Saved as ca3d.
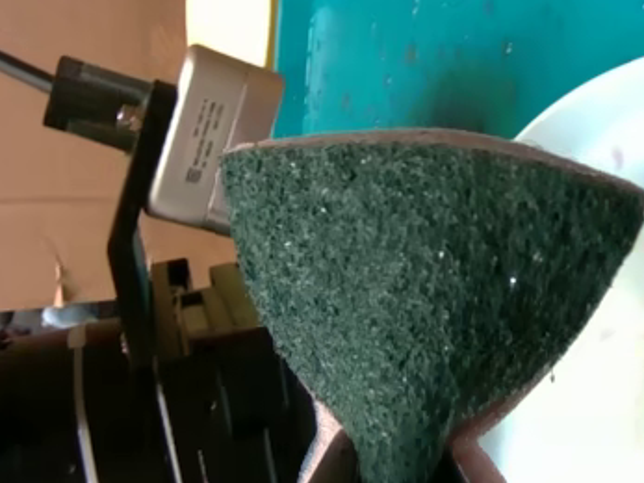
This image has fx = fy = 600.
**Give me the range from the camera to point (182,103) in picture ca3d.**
around 14.6 cm

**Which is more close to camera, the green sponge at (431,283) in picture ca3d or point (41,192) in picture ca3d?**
the green sponge at (431,283) in picture ca3d

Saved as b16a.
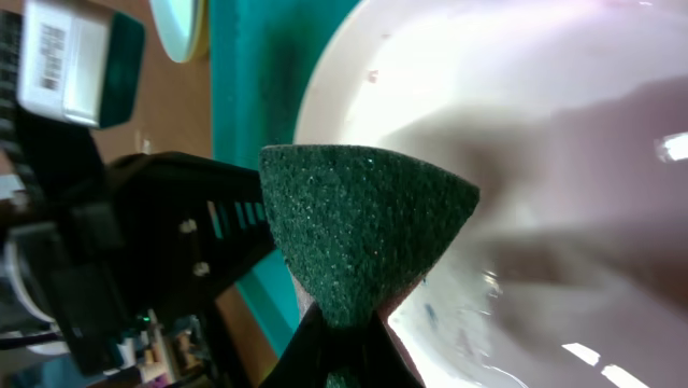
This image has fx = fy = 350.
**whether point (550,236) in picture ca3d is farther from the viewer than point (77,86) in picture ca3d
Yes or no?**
no

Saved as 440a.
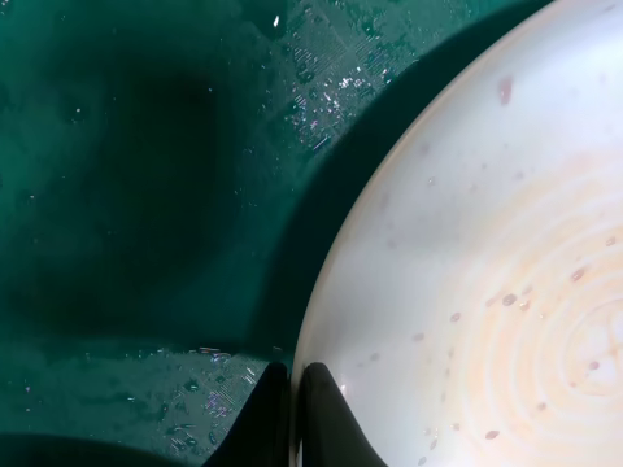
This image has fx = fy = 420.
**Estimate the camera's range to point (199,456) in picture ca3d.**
around 13.5 cm

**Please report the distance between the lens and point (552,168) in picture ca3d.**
around 7.4 cm

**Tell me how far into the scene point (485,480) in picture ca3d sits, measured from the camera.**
around 7.5 cm

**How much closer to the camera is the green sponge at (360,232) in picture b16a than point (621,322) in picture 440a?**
3.9 cm

